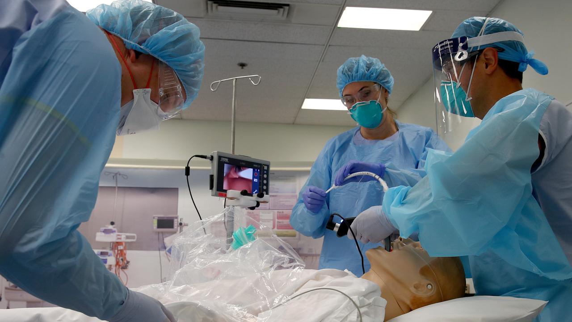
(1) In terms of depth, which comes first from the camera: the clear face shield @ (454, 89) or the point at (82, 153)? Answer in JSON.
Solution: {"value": "point at (82, 153)"}
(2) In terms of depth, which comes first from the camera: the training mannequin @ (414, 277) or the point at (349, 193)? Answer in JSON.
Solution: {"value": "training mannequin @ (414, 277)"}
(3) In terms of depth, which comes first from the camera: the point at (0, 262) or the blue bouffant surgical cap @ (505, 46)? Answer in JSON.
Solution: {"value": "point at (0, 262)"}
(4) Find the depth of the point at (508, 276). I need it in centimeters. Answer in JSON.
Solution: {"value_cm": 122.3}
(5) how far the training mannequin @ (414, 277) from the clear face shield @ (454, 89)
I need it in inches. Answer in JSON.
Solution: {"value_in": 19.4}
